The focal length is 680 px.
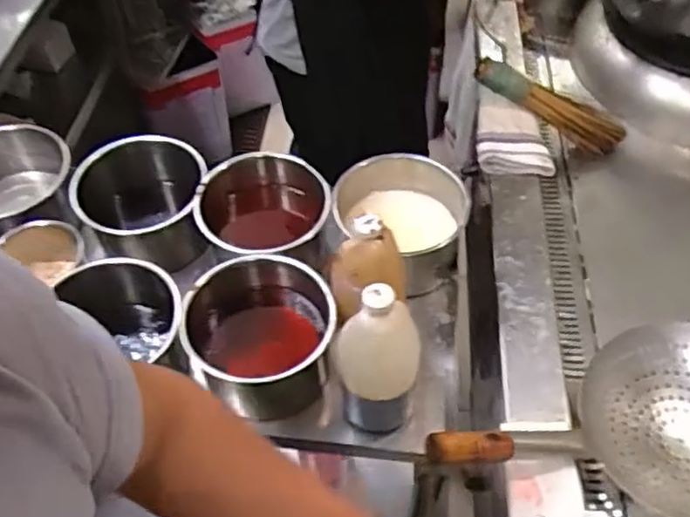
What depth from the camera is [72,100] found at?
1657mm

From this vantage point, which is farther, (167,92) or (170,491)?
(167,92)

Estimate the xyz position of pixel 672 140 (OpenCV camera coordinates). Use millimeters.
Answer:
(610, -219, 1268)

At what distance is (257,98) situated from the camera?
226.8 centimetres

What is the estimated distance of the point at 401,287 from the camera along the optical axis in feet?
2.537

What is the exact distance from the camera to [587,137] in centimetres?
121.6

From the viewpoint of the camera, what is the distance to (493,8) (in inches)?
55.74

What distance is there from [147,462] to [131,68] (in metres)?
1.526

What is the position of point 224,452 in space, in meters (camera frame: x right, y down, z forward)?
(-0.087, 0.141, 0.496)

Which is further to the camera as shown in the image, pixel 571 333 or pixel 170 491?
pixel 571 333

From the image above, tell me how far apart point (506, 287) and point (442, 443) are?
1.029 feet

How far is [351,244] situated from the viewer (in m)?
0.750

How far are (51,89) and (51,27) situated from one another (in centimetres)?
14.2

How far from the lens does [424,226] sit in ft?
3.347

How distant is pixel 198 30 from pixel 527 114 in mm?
1260

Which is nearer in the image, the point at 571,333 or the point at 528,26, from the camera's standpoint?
the point at 571,333

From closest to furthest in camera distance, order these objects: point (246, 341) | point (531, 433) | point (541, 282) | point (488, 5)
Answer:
point (531, 433) < point (246, 341) < point (541, 282) < point (488, 5)

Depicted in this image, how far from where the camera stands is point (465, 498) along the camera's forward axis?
110.8 centimetres

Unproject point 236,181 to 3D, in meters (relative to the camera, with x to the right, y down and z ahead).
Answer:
(-0.159, -0.113, 1.004)

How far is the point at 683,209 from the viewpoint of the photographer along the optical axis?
1.210 meters

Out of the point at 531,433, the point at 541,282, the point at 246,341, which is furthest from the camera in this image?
the point at 541,282

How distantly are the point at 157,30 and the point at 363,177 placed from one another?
1.320 metres

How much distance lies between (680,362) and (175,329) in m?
0.642
